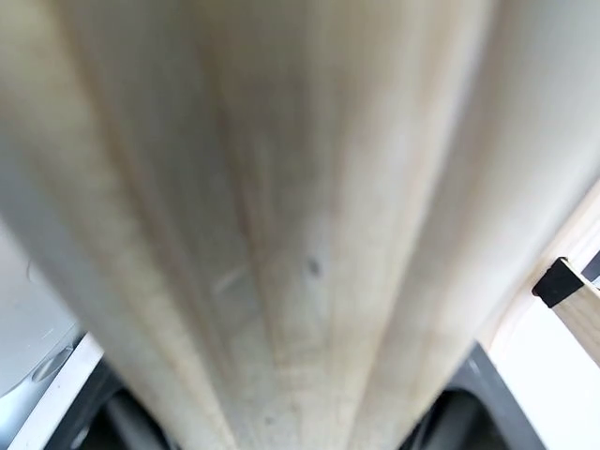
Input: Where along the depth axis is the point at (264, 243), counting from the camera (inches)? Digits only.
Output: 1.9
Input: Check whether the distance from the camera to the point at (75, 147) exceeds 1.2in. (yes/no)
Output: yes
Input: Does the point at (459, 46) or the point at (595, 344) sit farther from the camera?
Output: point at (595, 344)
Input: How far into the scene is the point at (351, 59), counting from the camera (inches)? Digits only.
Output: 1.8
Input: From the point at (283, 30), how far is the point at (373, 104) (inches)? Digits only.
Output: 0.7
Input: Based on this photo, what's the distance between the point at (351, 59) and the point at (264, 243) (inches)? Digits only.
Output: 1.3
